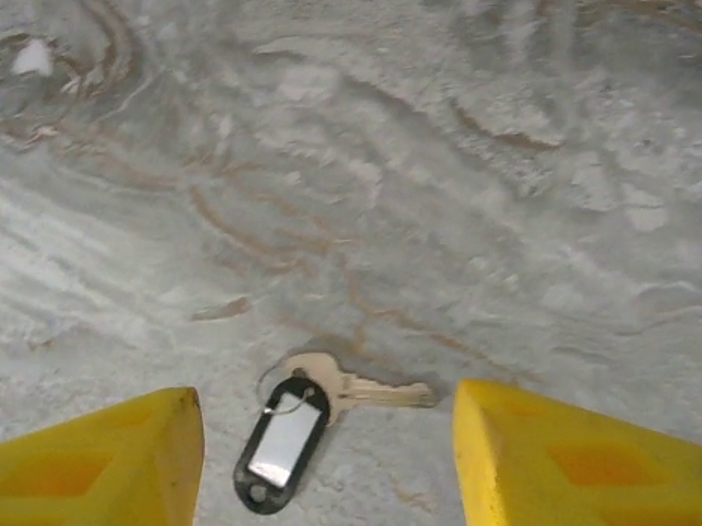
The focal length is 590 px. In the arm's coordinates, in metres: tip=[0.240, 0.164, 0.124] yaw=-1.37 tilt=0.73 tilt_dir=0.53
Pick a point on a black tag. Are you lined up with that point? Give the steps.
Black tag: at (283, 443)
Going straight down, the gripper lands at: (421, 372)
Error right in the image ≈ -0.049 m
Error up in the image ≈ -0.024 m
Image right, in the arm's axes = (cos(yaw), sin(yaw)) = (cos(-1.37), sin(-1.37)) = (0.199, -0.980)
Image up, in the arm's axes = (-sin(yaw), cos(yaw)) = (0.980, 0.199)
Move = error right · image right + error up · image up = -0.049 · (0.199, -0.980) + (-0.024) · (0.980, 0.199) = (-0.033, 0.043) m
Target = tip + move = (0.240, 0.164) + (-0.033, 0.043) = (0.207, 0.207) m
Distance to move = √((-0.033)² + 0.043²) = 0.054 m
Lined up (within 0.02 m)? 0.054 ≥ 0.02, so no
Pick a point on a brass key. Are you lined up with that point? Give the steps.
Brass key: at (368, 391)
Going straight down, the gripper lands at: (421, 372)
Error right in the image ≈ -0.019 m
Error up in the image ≈ -0.006 m
Image right, in the arm's axes = (cos(yaw), sin(yaw)) = (cos(-1.37), sin(-1.37)) = (0.199, -0.980)
Image up, in the arm's axes = (-sin(yaw), cos(yaw)) = (0.980, 0.199)
Move = error right · image right + error up · image up = -0.019 · (0.199, -0.980) + (-0.006) · (0.980, 0.199) = (-0.010, 0.017) m
Target = tip + move = (0.240, 0.164) + (-0.010, 0.017) = (0.230, 0.181) m
Distance to move = √((-0.010)² + 0.017²) = 0.01972 m
Lined up (within 0.02 m)? 0.01972 < 0.02, so yes
